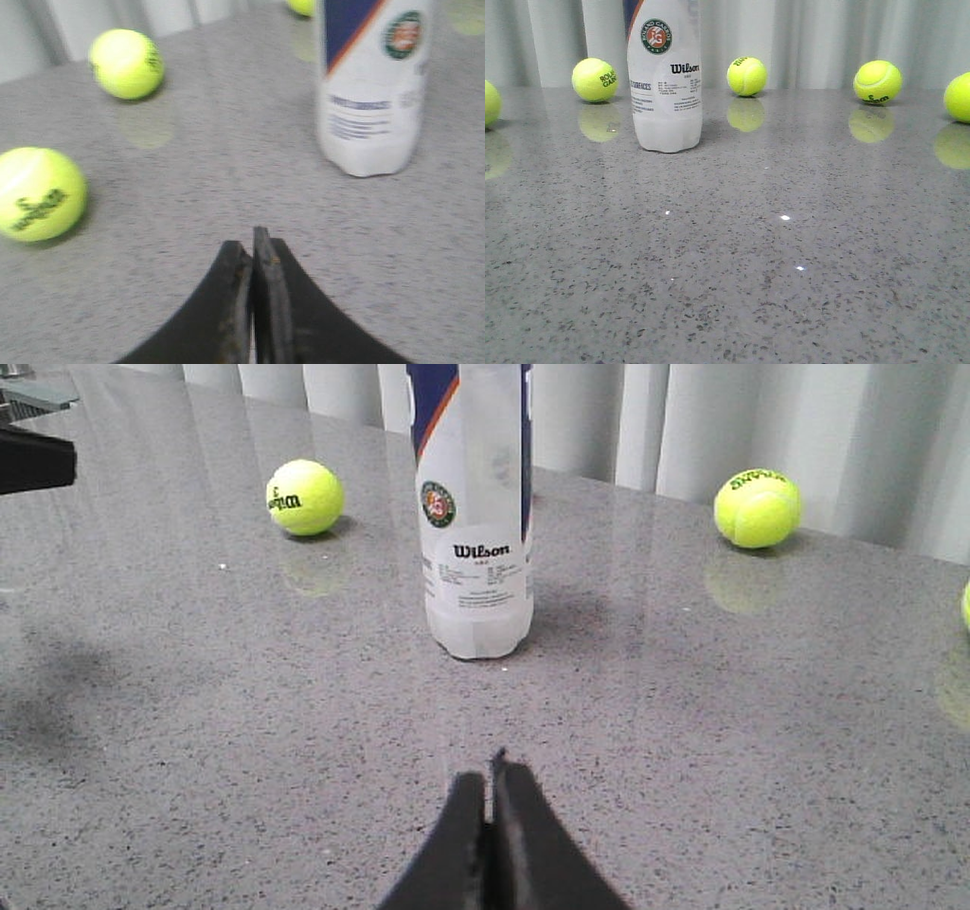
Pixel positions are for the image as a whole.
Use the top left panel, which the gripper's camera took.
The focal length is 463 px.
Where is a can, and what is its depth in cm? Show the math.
Position in the image: (373, 62)
Edge pixels: (318, 67), (426, 67)
Span in the image = 426 − 318 = 108 px
Actual span ≈ 6.7 cm
Distance from the camera = focal length × actual span / span in the image = 463 × 6.7 / 108 = 28.7 cm
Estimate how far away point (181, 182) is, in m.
0.373
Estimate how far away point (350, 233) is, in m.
0.308
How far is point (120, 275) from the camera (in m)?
0.311
